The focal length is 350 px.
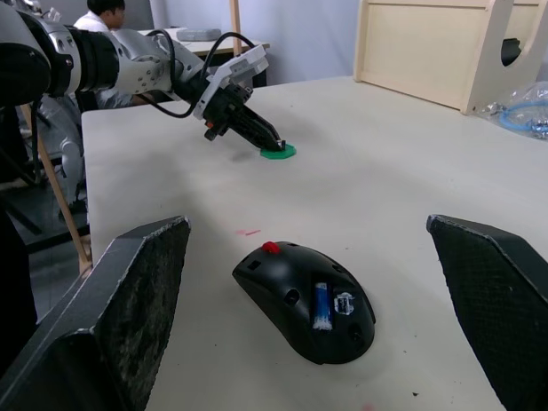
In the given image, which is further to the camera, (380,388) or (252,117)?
(252,117)

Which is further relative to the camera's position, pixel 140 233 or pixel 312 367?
pixel 312 367

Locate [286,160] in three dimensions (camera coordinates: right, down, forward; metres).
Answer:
(0.016, -0.058, 0.442)

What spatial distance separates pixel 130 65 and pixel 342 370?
0.357m

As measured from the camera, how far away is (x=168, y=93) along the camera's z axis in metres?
0.444

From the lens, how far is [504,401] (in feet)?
0.228

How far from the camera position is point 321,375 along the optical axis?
0.199m

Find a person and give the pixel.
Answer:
(102, 8)

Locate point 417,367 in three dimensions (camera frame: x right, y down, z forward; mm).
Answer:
(83, 93, 198)

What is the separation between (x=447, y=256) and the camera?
9.3 cm

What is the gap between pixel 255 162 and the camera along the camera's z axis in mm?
437

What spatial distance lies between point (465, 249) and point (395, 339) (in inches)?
6.02

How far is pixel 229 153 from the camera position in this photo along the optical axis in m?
0.462

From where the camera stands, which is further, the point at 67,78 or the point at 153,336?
the point at 67,78

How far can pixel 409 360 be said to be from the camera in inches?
7.96

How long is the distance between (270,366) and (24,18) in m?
0.345

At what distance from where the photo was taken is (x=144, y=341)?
2.74 inches

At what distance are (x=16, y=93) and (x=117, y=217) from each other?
0.132 metres

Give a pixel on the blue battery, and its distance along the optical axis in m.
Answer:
(321, 305), 0.209 m
